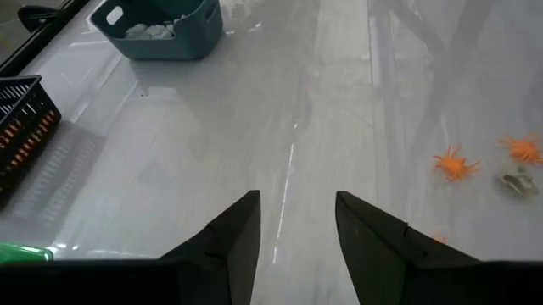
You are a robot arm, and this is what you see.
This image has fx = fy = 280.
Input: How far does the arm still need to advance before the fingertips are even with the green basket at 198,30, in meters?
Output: About 0.250 meters.
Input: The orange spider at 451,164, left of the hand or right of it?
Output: Right.
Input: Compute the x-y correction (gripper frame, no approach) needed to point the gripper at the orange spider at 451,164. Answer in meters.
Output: Right by 0.127 meters / down by 0.024 meters.
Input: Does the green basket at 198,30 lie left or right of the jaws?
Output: Left.
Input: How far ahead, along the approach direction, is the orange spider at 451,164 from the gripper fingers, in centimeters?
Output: About 10.0 centimeters.
